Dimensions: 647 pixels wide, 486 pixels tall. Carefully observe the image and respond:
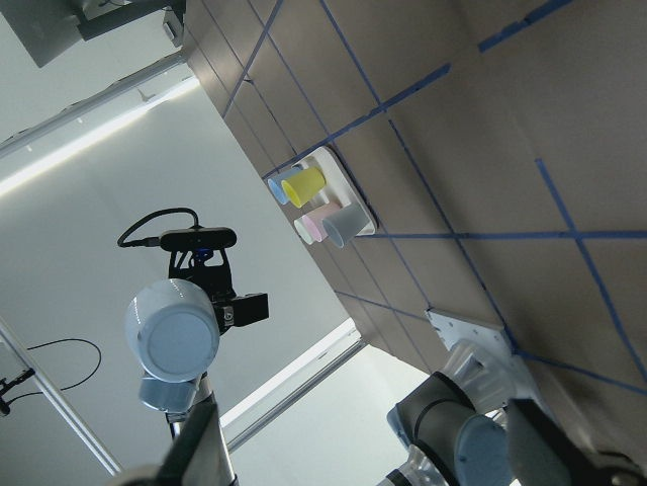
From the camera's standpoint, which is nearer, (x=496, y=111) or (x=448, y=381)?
(x=496, y=111)

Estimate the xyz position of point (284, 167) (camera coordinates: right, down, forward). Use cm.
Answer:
(-12.6, -20.4, 132.0)

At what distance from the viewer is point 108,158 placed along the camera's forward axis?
7.651 ft

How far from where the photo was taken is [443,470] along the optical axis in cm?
71.8

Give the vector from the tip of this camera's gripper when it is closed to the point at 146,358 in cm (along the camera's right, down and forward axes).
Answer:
(-17.4, 4.6, 25.7)

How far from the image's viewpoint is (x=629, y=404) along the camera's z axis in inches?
25.37

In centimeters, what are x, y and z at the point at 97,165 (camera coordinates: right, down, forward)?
(-115.0, -36.9, 231.7)

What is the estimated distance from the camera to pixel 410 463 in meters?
0.744

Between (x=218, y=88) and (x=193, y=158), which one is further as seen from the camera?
(x=193, y=158)

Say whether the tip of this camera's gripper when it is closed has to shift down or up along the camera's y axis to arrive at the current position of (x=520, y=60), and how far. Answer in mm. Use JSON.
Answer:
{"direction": "up", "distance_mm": 239}

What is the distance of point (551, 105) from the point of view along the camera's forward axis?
0.466 meters

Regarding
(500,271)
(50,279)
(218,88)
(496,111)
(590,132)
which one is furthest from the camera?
(50,279)

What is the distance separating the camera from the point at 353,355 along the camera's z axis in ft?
5.845

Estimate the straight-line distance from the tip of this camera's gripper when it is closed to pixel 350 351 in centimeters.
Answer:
167.2

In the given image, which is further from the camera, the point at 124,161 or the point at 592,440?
the point at 124,161

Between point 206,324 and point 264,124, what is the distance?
2.991ft

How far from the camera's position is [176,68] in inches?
59.82

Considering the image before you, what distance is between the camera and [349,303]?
5.400 feet

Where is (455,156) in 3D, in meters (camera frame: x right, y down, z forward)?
(0.174, -0.115, 0.645)

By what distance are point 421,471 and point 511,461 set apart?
65.6 centimetres

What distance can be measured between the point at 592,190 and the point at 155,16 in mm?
1668

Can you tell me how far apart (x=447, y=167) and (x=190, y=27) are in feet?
3.139

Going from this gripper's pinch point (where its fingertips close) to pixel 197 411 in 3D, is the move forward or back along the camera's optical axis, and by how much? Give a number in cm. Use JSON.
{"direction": "back", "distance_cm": 2.3}

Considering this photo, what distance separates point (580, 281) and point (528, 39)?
30.7 centimetres

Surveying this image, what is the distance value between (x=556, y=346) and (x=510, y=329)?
96mm

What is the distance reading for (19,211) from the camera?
7.293 feet

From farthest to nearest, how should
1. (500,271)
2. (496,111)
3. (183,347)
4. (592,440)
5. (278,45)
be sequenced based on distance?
1. (278,45)
2. (592,440)
3. (500,271)
4. (496,111)
5. (183,347)
